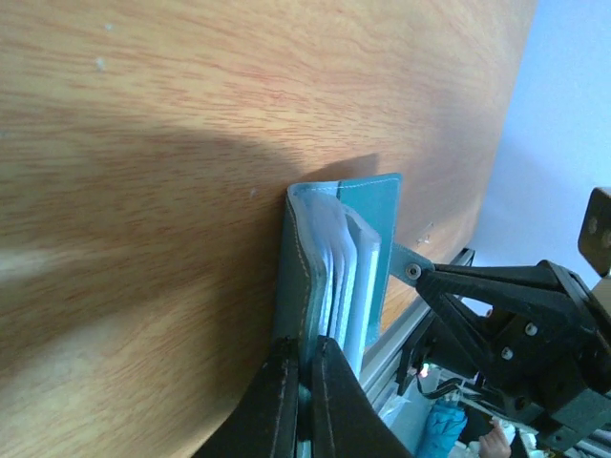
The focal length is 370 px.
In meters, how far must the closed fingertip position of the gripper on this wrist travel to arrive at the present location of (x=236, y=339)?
0.054

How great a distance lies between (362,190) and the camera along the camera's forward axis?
175 millimetres

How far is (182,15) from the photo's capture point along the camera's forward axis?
88 millimetres

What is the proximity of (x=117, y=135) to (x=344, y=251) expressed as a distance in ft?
0.217

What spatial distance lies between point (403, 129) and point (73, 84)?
0.195m

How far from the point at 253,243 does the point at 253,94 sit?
0.168ft

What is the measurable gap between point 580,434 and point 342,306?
176 millimetres

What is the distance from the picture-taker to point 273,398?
0.064 m

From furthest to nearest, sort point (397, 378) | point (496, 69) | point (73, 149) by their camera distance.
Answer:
point (496, 69)
point (397, 378)
point (73, 149)

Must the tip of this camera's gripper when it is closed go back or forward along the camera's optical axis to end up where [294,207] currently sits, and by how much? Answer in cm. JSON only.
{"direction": "forward", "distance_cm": 3.1}

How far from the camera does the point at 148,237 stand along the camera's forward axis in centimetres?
9.7

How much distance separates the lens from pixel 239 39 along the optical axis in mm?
104

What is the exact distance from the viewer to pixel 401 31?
0.625ft

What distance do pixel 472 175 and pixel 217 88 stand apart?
18.01 inches

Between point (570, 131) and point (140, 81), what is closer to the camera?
point (140, 81)

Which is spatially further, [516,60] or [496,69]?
[516,60]

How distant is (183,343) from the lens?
11.8 centimetres

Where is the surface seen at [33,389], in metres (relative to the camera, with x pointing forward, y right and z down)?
(0.082, -0.060, 0.036)

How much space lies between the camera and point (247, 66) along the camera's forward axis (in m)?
0.110

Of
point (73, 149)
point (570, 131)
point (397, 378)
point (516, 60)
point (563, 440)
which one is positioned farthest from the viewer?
point (570, 131)

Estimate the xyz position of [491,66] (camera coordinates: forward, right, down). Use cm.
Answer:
(40.4, 20.6, -17.5)

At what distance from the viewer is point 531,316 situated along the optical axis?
200 mm

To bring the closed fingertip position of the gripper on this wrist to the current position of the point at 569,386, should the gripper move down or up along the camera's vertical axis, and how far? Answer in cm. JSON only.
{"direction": "down", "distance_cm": 4.9}

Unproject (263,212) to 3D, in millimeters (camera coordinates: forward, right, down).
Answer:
(135, -14, -5)

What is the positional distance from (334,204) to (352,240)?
2.3 centimetres

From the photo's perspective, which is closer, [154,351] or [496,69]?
[154,351]

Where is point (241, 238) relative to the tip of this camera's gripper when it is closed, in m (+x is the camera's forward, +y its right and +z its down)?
(0.033, -0.022, -0.030)
